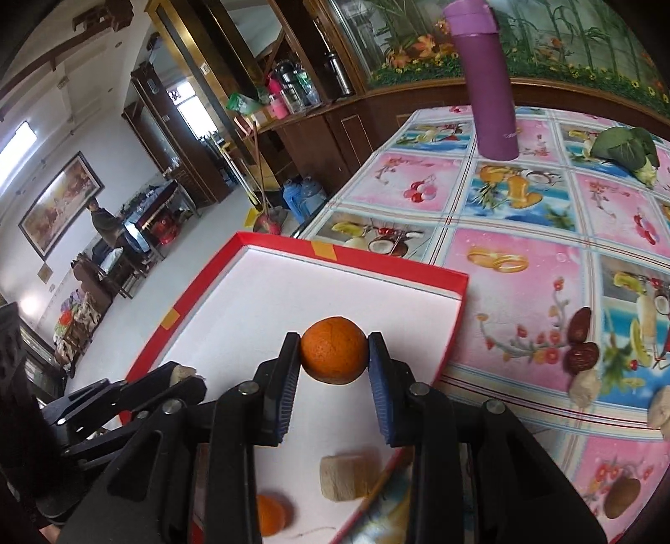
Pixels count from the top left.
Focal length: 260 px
<question>Give an estimate of the distance between the spot at pixel x=315, y=83 and the spot at pixel x=279, y=426. [cm]</question>
<answer>161.6 cm</answer>
<question>dist the spot at pixel x=473, y=414 to the spot at pixel x=149, y=162, in cm?</question>
<answer>520.9 cm</answer>
<question>Along the viewing direction, how far away is the spot at pixel x=207, y=151, in cm?</question>
<answer>311.3 cm</answer>
<question>Distance between the spot at pixel x=474, y=306 and the spot at pixel x=207, y=151 please
[cm]</question>
<answer>396.0 cm</answer>
<question>the depth at the spot at pixel x=474, y=306, in cm?</question>
<answer>16.7 cm</answer>
